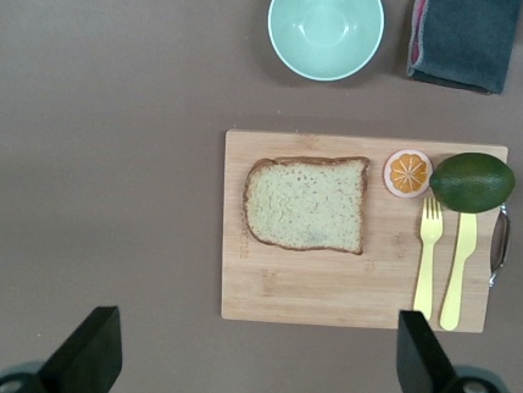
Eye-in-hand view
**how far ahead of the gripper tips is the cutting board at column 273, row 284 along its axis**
Approx. 0.404 m.

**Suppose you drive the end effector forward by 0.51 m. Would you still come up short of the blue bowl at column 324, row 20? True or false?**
false

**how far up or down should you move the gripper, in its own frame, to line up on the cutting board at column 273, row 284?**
The up/down move of the end effector in its own frame that lines it up with the cutting board at column 273, row 284 is 0.155 m down.

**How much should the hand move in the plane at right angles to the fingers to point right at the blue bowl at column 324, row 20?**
It needs 0.048 m to the right and 0.161 m up.

